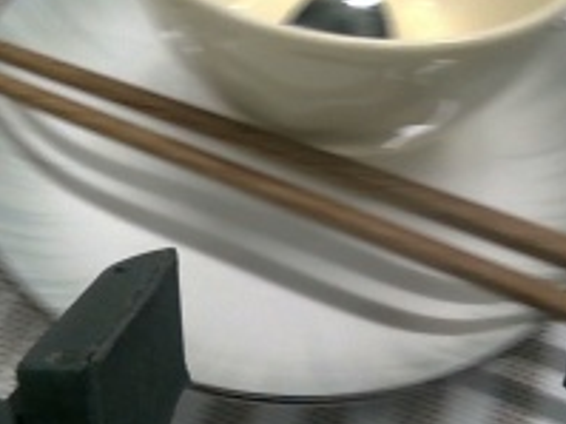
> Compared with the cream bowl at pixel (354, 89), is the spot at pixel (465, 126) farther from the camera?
yes
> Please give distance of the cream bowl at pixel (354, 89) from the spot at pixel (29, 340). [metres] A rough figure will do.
approximately 0.10 m
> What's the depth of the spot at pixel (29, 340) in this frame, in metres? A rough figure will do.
approximately 0.16 m
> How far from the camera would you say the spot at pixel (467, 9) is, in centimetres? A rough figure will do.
approximately 20 cm
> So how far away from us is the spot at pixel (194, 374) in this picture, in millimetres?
approximately 130 mm
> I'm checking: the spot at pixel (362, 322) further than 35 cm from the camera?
no
